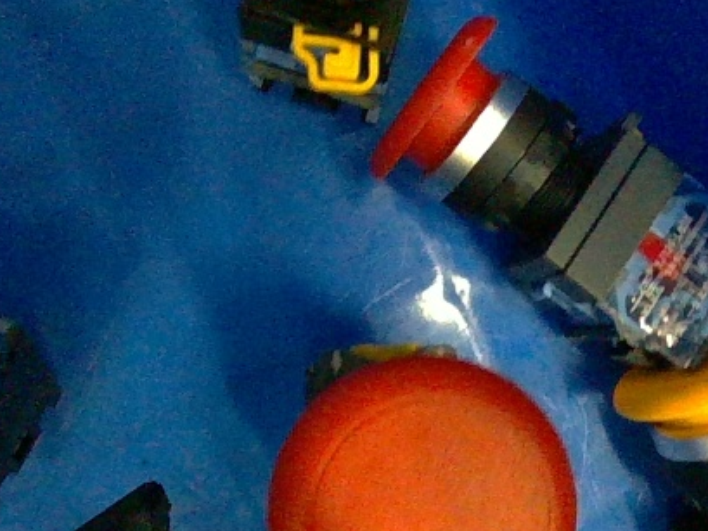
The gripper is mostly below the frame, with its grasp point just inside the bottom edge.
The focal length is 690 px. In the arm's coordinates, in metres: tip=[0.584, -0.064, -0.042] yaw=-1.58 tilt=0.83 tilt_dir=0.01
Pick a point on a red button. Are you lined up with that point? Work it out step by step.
Red button: pixel (423, 505)
Spot straight below the gripper: (449, 513)
Offset right in the image ≈ -0.005 m
Offset up in the image ≈ -0.002 m
Image right, in the arm's axes = (cos(yaw), sin(yaw)) = (cos(-1.58), sin(-1.58)) = (-0.009, -1.000)
Image up, in the arm's axes = (-sin(yaw), cos(yaw)) = (1.000, -0.009)
Move = offset right × image right + offset up × image up = -0.005 × (-0.009, -1.000) + (-0.002) × (1.000, -0.009) = (-0.002, 0.005) m
New position = tip + move = (0.584, -0.064) + (-0.002, 0.005) = (0.582, -0.059) m
Length of the move = √((-0.002)² + 0.005²) = 0.005 m
Lined up (within 0.02 m)? 0.005 < 0.02, so yes
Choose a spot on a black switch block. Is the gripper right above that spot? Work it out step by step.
Black switch block: pixel (321, 23)
Spot straight below the gripper: (449, 513)
Offset right in the image ≈ -0.022 m
Offset up in the image ≈ 0.082 m
Image right, in the arm's axes = (cos(yaw), sin(yaw)) = (cos(-1.58), sin(-1.58)) = (-0.009, -1.000)
Image up, in the arm's axes = (-sin(yaw), cos(yaw)) = (1.000, -0.009)
Move = offset right × image right + offset up × image up = -0.022 × (-0.009, -1.000) + 0.082 × (1.000, -0.009) = (0.082, 0.021) m
New position = tip + move = (0.584, -0.064) + (0.082, 0.021) = (0.666, -0.043) m
Length of the move = √(0.082² + 0.021²) = 0.085 m
Lined up (within 0.02 m)? 0.085 ≥ 0.02, so no
